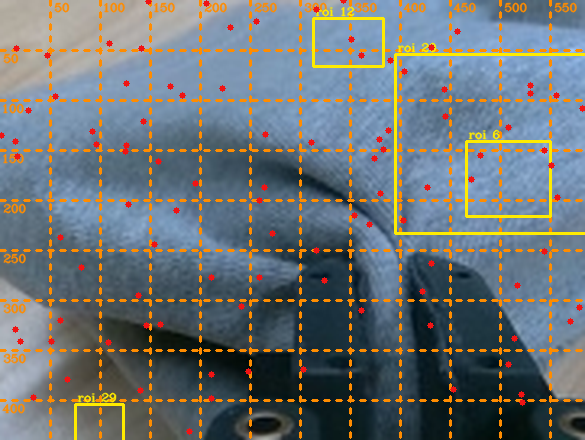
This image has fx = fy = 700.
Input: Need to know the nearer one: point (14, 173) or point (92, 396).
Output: It looks like point (14, 173) is nearer.
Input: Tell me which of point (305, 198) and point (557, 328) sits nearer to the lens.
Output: Point (305, 198).
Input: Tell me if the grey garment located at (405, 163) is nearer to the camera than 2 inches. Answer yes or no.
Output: No.
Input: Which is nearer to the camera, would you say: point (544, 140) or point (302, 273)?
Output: Closer: point (302, 273)
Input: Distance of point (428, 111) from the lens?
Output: It's roughly 4.6 inches from the lens.
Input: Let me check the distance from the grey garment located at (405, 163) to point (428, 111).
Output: That's roughly 0.4 inches.
